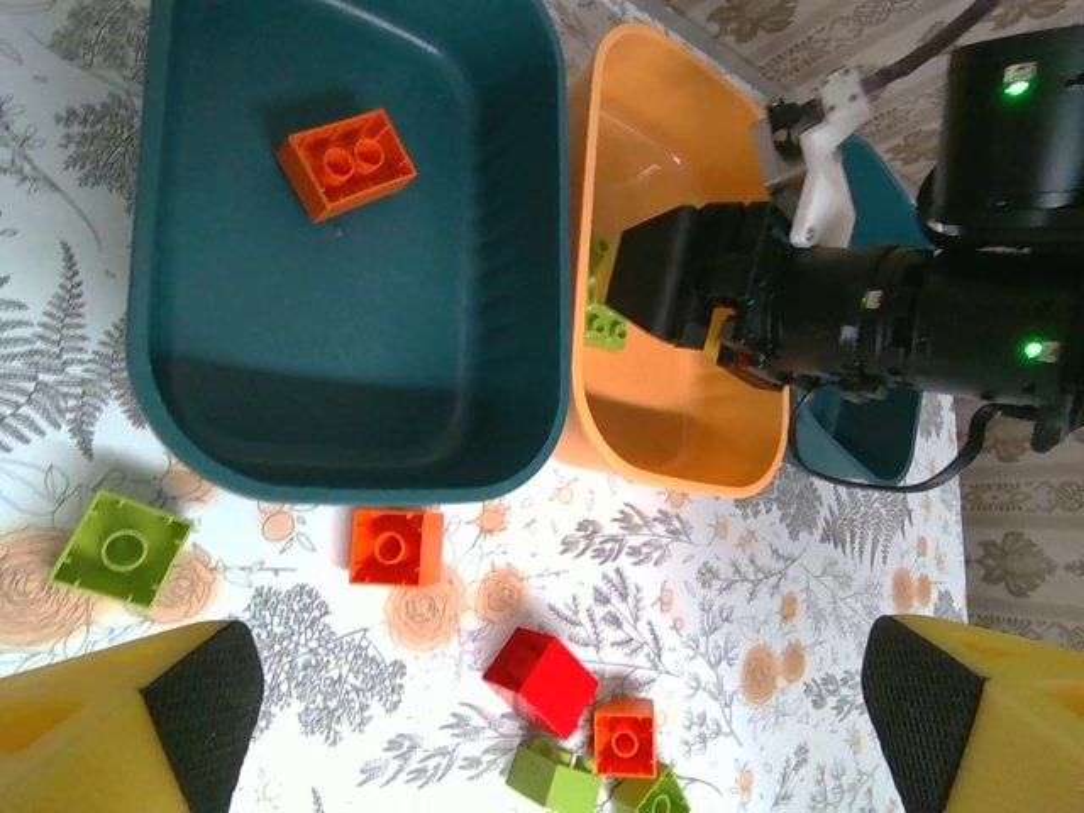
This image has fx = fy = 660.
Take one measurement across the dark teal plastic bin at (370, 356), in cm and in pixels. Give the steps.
Physical size: about 16.6 cm
Edge pixels: (132, 252), (568, 252)
Apparent size = 568 - 132 = 436 px
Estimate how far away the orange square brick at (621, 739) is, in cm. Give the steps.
Physical size: about 3.1 cm
Edge pixels: (595, 741), (654, 737)
Apparent size = sqrt((654 - 595)^2 + (741 - 737)^2) = 59 px
Depth = focal length * physical size / apparent size = 660 * 3.1 / 59 = 34.7 cm
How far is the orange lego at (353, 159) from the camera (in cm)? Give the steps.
Physical size: about 5.0 cm
Edge pixels: (292, 183), (398, 142)
Apparent size = sqrt((398 - 292)^2 + (183 - 142)^2) = 114 px
Depth = focal length * physical size / apparent size = 660 * 5.0 / 114 = 28.9 cm
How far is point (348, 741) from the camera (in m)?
0.277
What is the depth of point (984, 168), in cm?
21.3
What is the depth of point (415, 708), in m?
0.296
